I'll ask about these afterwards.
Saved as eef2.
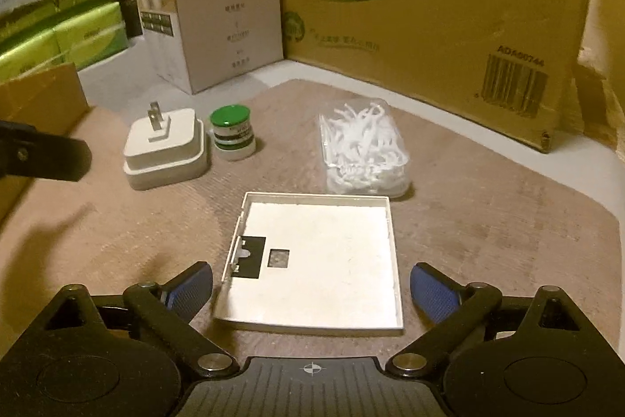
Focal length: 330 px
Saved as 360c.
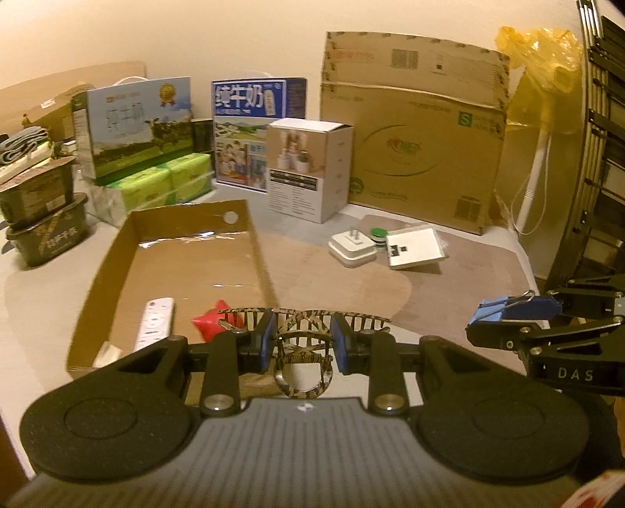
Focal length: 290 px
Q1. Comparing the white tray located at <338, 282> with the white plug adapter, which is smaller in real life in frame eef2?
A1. the white plug adapter

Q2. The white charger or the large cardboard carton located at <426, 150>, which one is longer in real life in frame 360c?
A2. the large cardboard carton

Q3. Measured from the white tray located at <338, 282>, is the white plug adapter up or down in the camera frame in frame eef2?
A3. up

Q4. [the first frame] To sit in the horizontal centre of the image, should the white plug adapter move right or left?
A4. right

